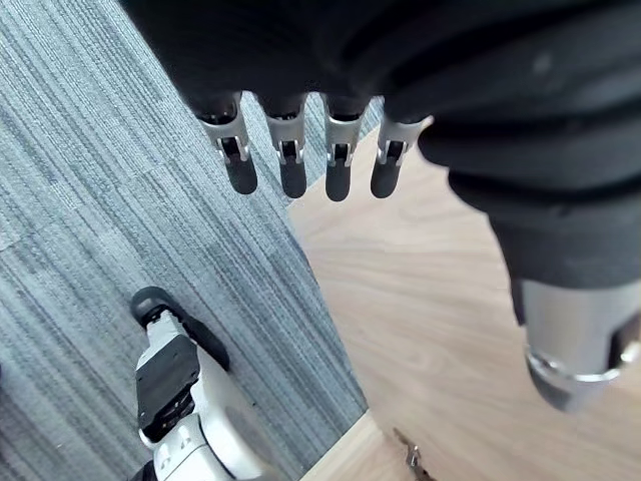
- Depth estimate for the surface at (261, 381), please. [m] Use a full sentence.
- The distance between the lens and the surface at (261, 381) is 0.543 meters.
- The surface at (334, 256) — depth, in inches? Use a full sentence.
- The camera is separated from the surface at (334, 256) by 16.0 inches.
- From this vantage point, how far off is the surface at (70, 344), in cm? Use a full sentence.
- Along the camera's viewing axis, the surface at (70, 344) is 45.0 centimeters out.
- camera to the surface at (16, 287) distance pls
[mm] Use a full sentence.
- From the lens, the surface at (16, 287) is about 432 millimeters away.
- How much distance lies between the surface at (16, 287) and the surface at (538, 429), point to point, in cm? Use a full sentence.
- As the crow flies, the surface at (16, 287) to the surface at (538, 429) is 63.4 centimeters.
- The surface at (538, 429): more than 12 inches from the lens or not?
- no
